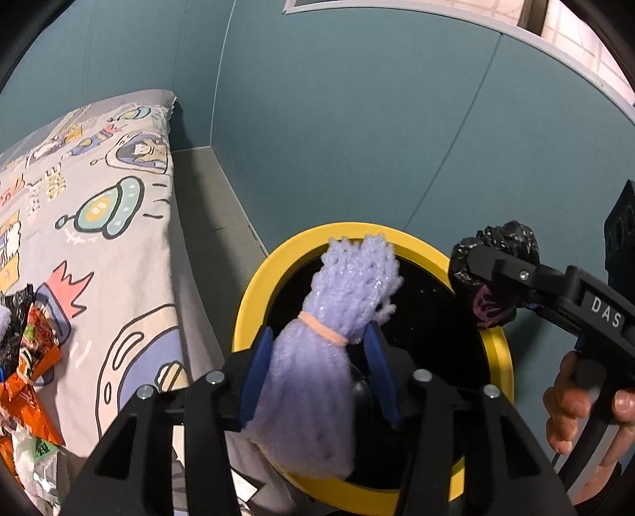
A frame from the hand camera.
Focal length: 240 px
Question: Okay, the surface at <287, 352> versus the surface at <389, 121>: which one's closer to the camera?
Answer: surface at <287, 352>

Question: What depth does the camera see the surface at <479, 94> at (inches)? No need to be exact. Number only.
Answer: 8

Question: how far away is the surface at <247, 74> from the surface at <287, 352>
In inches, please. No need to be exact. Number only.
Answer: 42

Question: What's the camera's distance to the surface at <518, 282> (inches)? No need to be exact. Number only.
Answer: 4

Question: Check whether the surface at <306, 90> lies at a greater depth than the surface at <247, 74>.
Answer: no

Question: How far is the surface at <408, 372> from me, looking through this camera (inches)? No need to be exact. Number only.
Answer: 3

